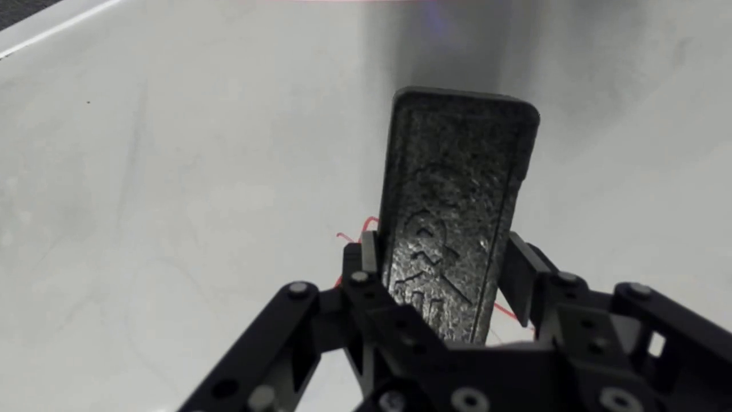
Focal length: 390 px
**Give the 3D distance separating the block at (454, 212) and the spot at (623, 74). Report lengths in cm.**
Approx. 13.1 centimetres.

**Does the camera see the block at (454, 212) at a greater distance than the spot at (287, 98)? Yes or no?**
No.

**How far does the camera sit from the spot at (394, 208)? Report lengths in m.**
Approx. 0.154 metres.

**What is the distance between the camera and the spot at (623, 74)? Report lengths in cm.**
Approx. 20.1 centimetres.

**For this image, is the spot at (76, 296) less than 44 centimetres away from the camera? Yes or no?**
Yes.

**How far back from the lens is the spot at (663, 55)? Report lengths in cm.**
Approx. 19.6 centimetres.

